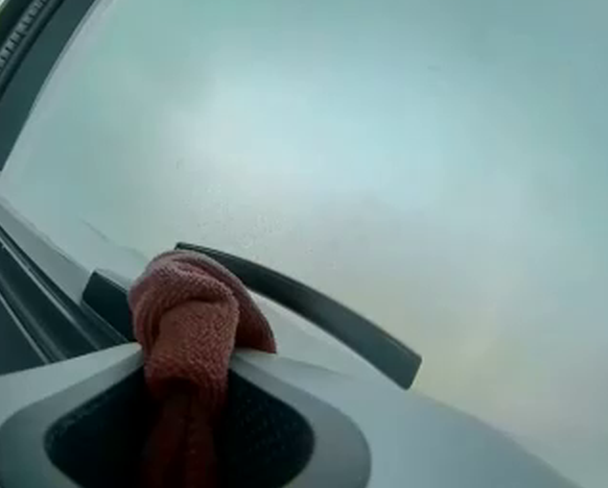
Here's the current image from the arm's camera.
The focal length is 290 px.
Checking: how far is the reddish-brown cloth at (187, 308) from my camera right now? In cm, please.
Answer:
8.8
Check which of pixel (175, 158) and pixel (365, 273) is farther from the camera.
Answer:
pixel (175, 158)
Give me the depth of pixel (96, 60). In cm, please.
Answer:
25.3
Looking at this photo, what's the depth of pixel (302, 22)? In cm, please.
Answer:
20.3
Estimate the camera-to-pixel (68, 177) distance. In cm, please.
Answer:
21.7
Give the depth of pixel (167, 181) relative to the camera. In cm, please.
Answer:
19.3
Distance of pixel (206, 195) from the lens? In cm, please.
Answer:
18.5
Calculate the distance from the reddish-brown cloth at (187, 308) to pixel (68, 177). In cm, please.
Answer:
24.6
